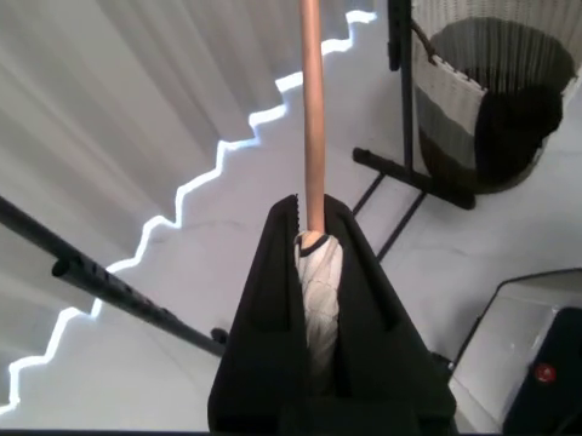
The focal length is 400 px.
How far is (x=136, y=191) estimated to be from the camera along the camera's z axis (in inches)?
48.66

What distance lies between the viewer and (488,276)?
1042 millimetres

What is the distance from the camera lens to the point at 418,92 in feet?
3.35

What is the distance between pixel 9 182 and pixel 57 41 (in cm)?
34.4

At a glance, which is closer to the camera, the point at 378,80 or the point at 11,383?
the point at 11,383

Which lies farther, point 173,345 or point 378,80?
point 378,80

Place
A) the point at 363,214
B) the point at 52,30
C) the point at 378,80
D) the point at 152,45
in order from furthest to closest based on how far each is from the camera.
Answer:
the point at 378,80 → the point at 363,214 → the point at 152,45 → the point at 52,30

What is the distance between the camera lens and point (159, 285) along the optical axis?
132.2 cm

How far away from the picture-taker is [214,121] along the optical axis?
4.466ft

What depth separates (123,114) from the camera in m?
1.06

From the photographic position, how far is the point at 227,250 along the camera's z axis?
4.329ft

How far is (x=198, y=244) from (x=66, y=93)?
0.63 meters

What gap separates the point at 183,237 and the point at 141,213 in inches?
6.80

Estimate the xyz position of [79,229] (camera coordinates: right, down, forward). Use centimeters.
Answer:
(-61.8, 3.3, 112.2)

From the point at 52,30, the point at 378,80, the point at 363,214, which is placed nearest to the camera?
the point at 52,30

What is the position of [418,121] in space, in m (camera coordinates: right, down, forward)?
(0.358, -0.271, 1.125)

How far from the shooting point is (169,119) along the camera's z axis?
1.19m

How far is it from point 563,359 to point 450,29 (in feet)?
2.86

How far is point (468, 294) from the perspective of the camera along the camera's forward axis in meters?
1.03

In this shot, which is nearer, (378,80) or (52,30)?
(52,30)

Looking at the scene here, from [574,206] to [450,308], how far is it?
1.402ft

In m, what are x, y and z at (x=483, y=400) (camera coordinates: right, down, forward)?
(0.331, 0.315, 0.692)

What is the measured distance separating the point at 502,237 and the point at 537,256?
0.300ft
